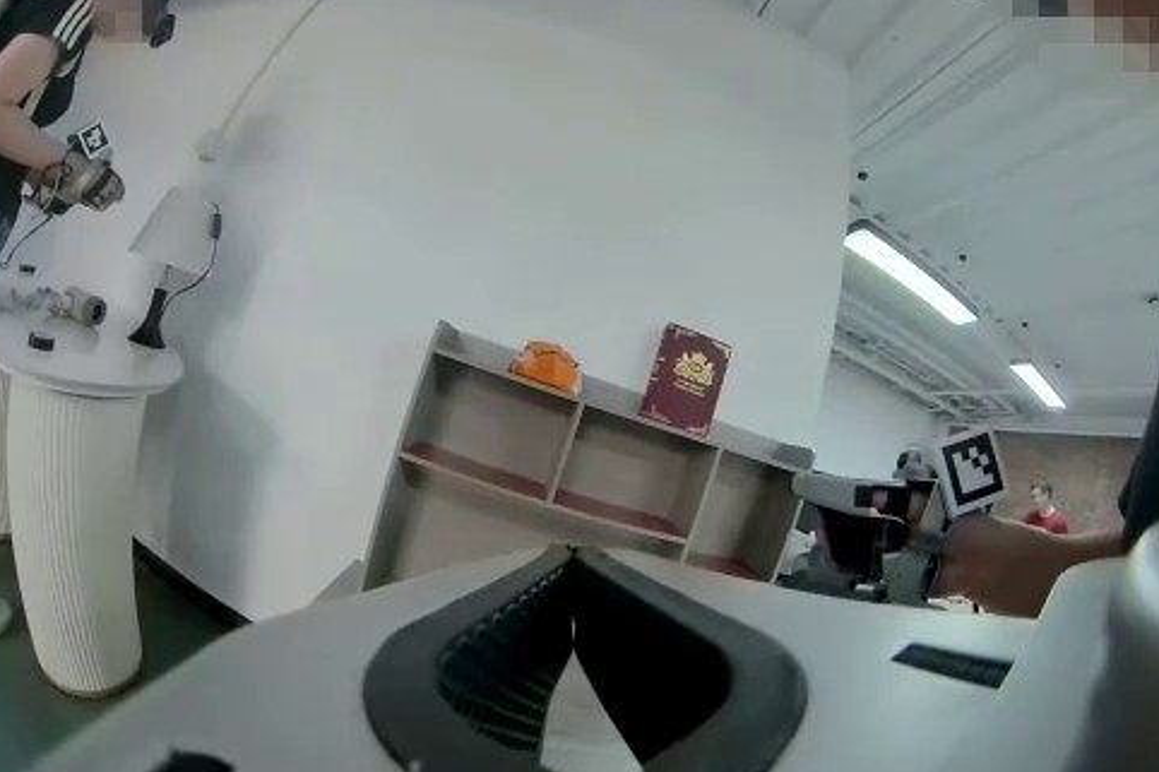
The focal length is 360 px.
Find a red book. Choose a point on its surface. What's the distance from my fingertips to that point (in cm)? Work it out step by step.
Where the fingertips would meet: pixel (589, 535), depth ≈ 11.0 cm
Red book: pixel (691, 381), depth ≈ 80.0 cm
Ahead = object depth - fingertip depth = 80.0 - 11.0 = 69.0 cm
Right of the fingertips ≈ 27.9 cm
Down from the fingertips ≈ -2.4 cm
Total distance = √(ahead² + right² + down²) = √(69.0² + 27.9² + (-2.4)²) = 74.5 cm
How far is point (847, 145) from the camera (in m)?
0.97
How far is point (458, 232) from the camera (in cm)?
83.1
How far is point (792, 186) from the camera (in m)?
0.93
